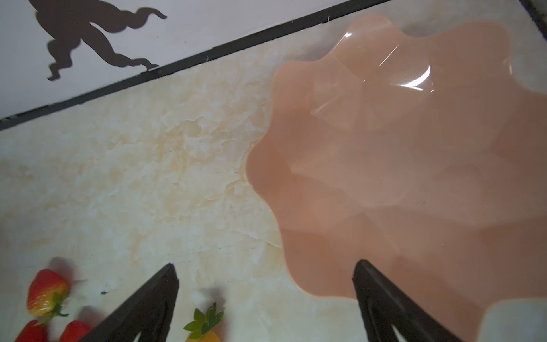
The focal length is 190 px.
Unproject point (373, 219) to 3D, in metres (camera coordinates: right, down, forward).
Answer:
(0.117, 0.056, 0.209)

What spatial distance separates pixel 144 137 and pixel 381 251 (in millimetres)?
356

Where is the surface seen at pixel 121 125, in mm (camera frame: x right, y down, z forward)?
(-246, -63, 324)

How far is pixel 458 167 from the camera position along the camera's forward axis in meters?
0.20

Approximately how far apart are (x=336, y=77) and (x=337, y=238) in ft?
0.58

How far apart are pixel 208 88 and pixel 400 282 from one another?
0.33 m

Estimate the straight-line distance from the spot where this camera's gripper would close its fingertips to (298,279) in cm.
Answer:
7.4

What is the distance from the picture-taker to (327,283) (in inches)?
6.32

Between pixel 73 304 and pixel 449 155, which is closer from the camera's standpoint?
pixel 449 155

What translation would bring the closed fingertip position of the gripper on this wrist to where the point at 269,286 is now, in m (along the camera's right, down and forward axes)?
(0.002, 0.077, 0.121)

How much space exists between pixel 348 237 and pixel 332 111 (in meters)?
0.14

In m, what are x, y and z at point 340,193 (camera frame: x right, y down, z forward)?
(0.086, 0.031, 0.223)

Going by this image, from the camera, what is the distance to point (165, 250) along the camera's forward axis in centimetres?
25.2

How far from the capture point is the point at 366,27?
199 mm

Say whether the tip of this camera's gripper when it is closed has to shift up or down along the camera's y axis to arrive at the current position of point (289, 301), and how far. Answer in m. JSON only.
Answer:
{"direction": "down", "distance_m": 0.088}

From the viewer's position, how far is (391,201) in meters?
0.21

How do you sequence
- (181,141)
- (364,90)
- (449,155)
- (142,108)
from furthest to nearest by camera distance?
1. (142,108)
2. (181,141)
3. (364,90)
4. (449,155)

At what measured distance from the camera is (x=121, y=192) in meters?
0.29

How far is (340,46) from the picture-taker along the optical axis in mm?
209

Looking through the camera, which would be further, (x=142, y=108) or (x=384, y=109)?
(x=142, y=108)

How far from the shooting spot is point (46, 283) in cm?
25.4

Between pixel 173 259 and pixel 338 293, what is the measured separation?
0.662ft

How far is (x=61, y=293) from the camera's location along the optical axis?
255 millimetres

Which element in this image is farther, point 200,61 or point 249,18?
point 200,61

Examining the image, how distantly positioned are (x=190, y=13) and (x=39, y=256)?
0.42 meters

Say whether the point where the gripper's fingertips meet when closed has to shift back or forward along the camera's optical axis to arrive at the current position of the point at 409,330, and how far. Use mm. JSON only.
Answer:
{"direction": "back", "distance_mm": 31}

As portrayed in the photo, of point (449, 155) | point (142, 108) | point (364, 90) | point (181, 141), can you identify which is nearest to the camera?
point (449, 155)
